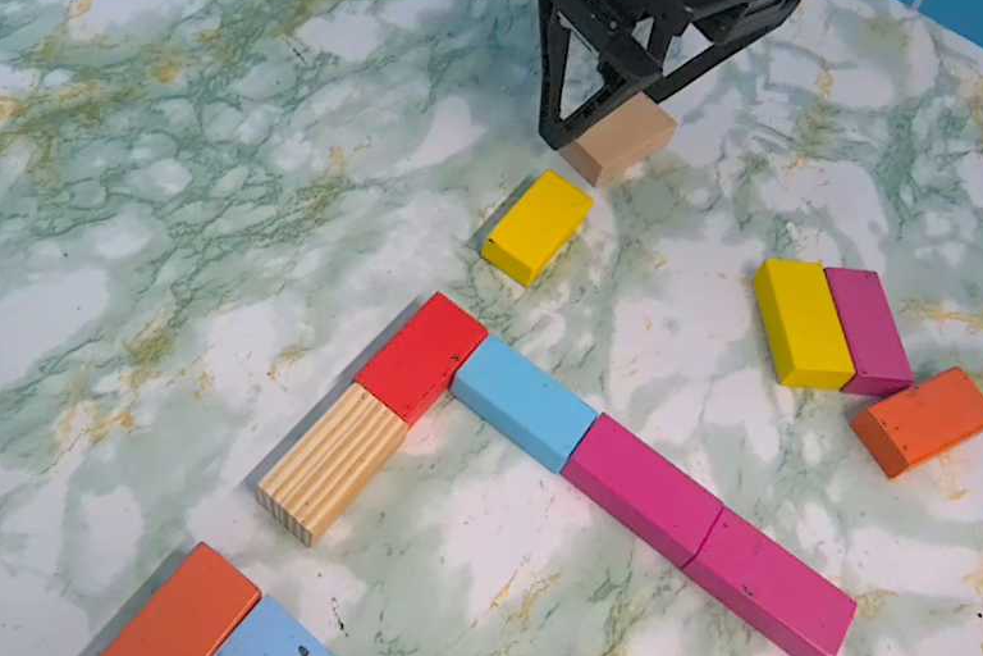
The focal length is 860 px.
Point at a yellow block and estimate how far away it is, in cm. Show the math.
Position in the image: (799, 311)
Edge pixels: (782, 260), (821, 388)
Apparent size = √((821 − 782)² + (388 − 260)²) = 134 px
Real size ≈ 6.4 cm
Distance from the camera = focal length × real size / apparent size = 860 × 6.4 / 134 = 41.1 cm
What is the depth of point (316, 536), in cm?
33.1
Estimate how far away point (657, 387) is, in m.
0.396
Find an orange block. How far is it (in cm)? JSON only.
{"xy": [927, 419], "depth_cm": 38.9}
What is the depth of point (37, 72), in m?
0.445
